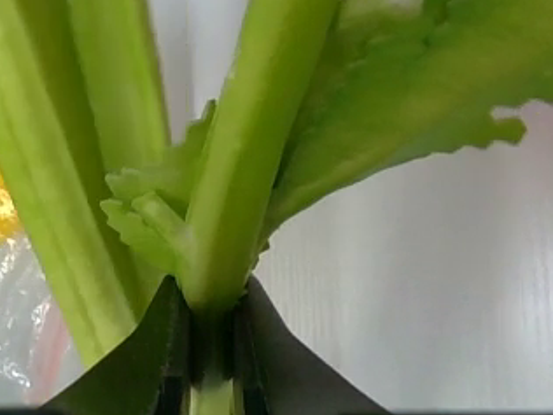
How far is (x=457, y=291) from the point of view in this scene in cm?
29.5

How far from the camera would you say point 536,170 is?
28.6 cm

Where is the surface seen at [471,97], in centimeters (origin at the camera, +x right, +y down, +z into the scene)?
(3.5, -2.0, 12.6)

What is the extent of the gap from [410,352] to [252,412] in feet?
0.758

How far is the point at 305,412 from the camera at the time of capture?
7.7cm

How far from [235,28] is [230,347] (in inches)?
8.86

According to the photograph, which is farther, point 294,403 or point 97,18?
point 97,18

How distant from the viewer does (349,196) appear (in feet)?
1.019

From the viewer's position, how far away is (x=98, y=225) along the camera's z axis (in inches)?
5.52

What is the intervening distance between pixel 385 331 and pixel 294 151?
19.5cm

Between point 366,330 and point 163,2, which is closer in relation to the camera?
point 366,330

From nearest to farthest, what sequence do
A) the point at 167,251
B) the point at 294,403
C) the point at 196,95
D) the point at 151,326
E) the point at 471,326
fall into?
the point at 294,403 → the point at 151,326 → the point at 167,251 → the point at 471,326 → the point at 196,95

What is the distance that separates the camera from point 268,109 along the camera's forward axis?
109 millimetres

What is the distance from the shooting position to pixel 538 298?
0.285 metres

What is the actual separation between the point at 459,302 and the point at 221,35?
16.4 centimetres

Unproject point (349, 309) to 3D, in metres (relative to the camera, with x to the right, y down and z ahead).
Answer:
(0.032, 0.045, 0.309)

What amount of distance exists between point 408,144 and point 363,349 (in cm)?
19.3

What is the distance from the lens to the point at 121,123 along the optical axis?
5.53 inches

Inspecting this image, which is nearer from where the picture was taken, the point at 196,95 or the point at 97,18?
the point at 97,18

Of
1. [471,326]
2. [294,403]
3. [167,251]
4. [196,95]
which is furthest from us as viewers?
[196,95]

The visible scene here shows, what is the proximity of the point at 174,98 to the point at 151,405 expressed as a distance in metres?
0.273

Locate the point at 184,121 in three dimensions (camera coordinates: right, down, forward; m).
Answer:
(-0.046, -0.042, 0.335)

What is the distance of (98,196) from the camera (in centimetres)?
14.0
